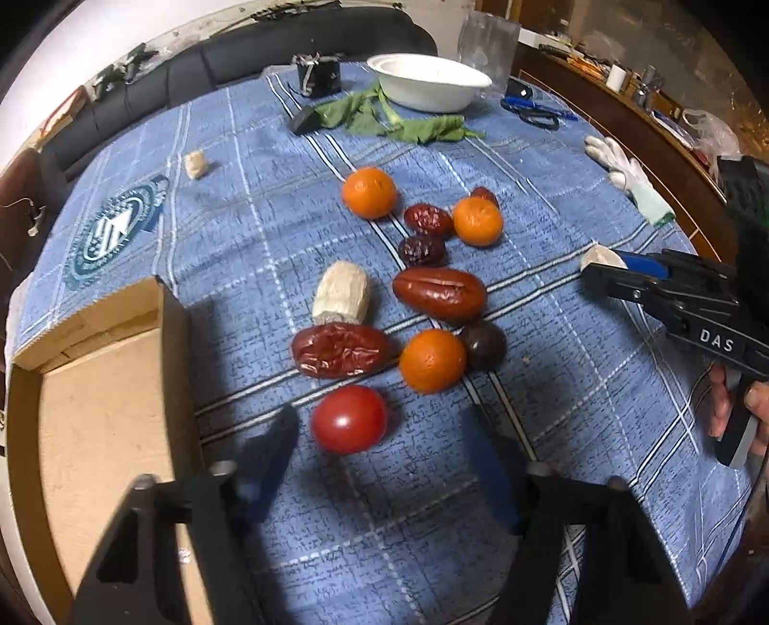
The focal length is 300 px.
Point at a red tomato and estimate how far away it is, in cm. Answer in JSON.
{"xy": [351, 419], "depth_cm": 10.8}
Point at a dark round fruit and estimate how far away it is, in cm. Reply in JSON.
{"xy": [484, 341], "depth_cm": 13.2}
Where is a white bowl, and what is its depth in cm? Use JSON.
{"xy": [426, 83], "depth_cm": 21.6}
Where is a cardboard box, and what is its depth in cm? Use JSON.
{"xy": [132, 359], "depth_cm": 13.4}
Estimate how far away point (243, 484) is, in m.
0.066
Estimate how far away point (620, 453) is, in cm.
12.1
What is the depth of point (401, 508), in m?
0.115
